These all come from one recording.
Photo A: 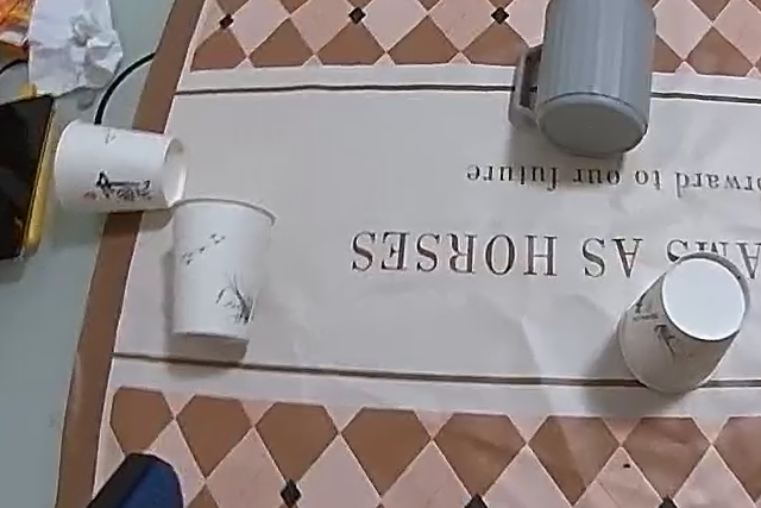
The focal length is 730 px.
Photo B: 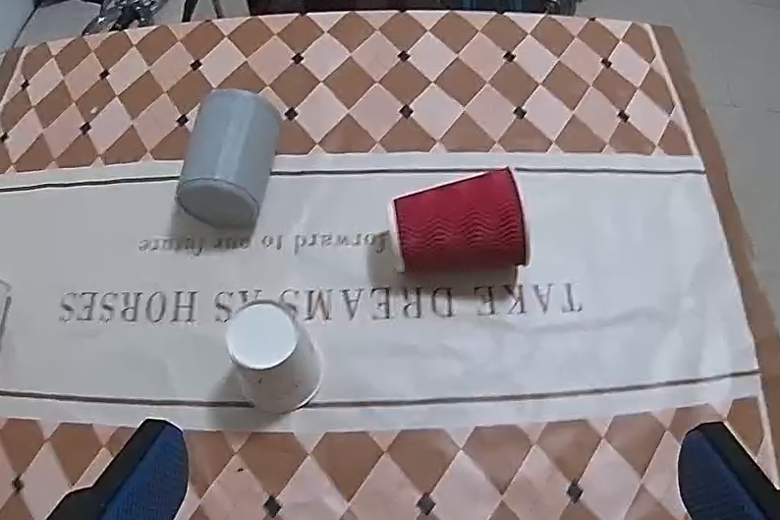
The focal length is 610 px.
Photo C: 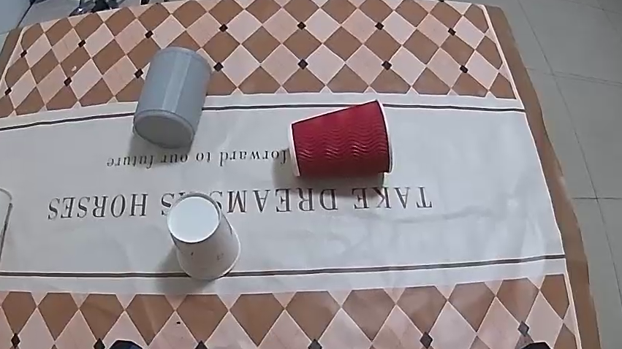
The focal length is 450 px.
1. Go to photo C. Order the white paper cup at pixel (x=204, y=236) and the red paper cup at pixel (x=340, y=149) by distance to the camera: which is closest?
The white paper cup.
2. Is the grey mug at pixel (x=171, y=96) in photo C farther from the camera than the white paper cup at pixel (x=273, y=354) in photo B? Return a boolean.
True
